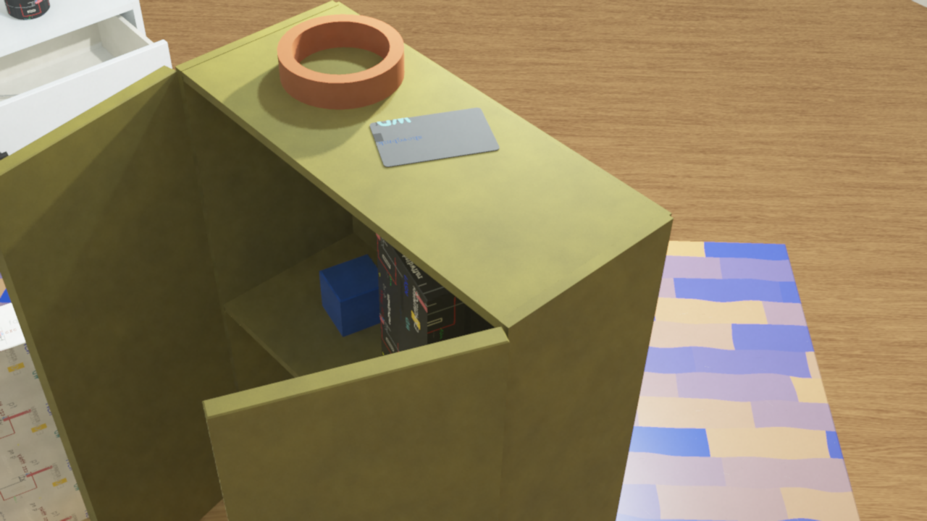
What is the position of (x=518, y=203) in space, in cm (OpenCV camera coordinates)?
(3.8, -3.9, 77.5)

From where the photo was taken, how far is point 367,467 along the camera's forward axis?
2.346 ft

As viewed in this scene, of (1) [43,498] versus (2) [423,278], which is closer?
(2) [423,278]

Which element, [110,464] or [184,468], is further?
[184,468]

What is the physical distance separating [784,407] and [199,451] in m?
0.675

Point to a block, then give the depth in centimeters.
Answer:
[351,294], 100.8 centimeters

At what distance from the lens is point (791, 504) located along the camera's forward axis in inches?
48.55

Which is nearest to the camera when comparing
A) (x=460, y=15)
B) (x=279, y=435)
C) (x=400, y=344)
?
(x=279, y=435)

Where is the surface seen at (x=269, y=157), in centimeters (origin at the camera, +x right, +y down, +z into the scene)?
(-17.2, -9.2, 100.3)

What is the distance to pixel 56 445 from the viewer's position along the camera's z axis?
3.653ft

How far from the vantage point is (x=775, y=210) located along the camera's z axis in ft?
9.454

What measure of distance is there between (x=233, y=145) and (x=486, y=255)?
0.326 meters

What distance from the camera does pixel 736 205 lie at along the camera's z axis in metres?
2.896

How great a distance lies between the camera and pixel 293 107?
853 millimetres

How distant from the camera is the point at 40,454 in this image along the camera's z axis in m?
1.110

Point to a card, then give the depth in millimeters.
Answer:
(433,137), 828 millimeters

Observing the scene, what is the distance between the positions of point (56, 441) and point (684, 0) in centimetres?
295.1

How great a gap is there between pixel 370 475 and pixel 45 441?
0.519 metres

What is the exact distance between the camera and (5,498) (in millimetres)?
1123
